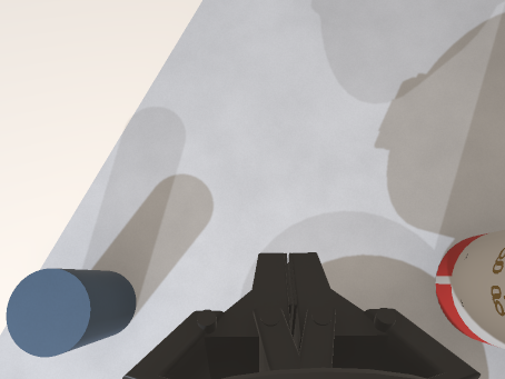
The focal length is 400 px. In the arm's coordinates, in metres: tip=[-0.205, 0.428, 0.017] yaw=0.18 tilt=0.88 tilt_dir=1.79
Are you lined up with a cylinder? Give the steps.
Cylinder: at (68, 309)
Where the gripper would land if it went straight down: (281, 277)
Gap right in the picture ≈ -0.086 m
Gap up in the picture ≈ -0.012 m
Picture right, in the arm's axes = (cos(yaw), sin(yaw)) = (cos(0.18), sin(0.18)) = (0.984, 0.179)
Picture up, in the arm's axes = (-sin(yaw), cos(yaw)) = (-0.179, 0.984)
Move = gap right × picture right + gap up × picture up = -0.086 × (0.984, 0.179) + (-0.012) × (-0.179, 0.984) = (-0.082, -0.027) m
New position = tip + move = (-0.205, 0.428) + (-0.082, -0.027) = (-0.287, 0.401) m
Distance to move = √((-0.082)² + (-0.027)²) = 0.086 m
Lined up (within 0.02 m)? 0.086 ≥ 0.02, so no
